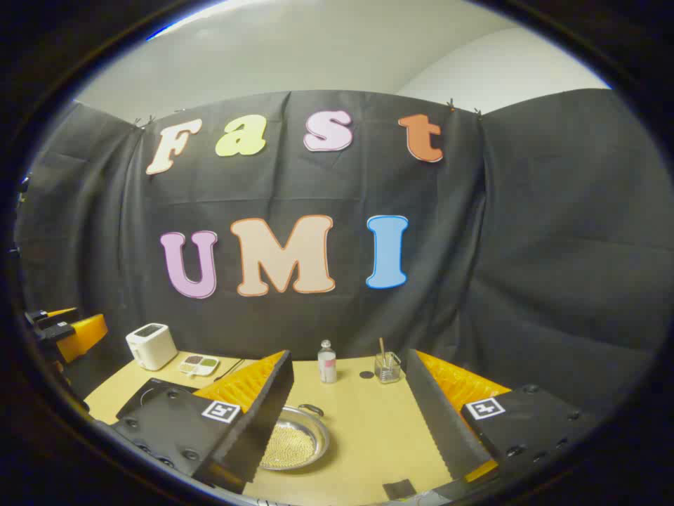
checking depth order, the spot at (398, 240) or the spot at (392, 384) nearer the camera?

spot at (392, 384)

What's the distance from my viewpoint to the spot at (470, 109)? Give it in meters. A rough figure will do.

0.84

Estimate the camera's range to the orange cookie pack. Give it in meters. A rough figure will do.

no orange cookie pack visible

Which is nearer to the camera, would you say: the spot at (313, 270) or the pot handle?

pot handle

